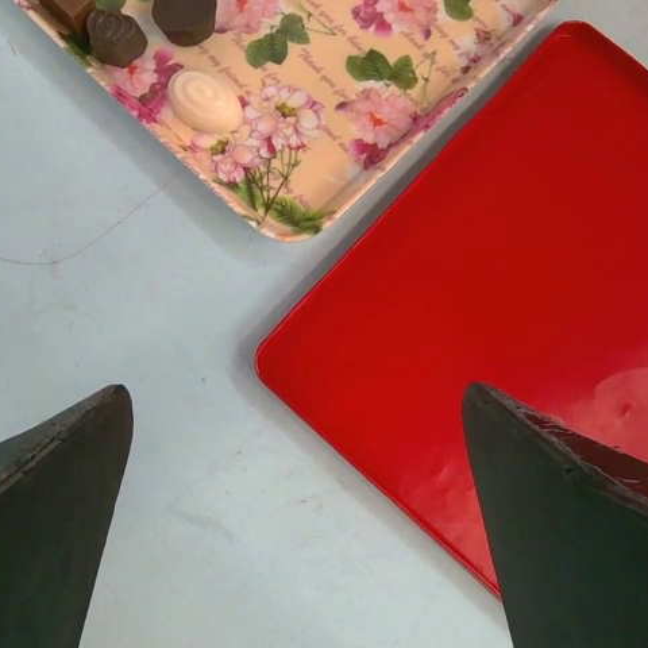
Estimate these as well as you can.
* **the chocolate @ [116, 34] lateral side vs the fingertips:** left
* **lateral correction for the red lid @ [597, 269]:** right
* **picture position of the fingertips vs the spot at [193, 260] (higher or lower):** lower
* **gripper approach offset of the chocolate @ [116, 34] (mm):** 206
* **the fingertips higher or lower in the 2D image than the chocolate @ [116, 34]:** lower
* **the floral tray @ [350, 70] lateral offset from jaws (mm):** right 26
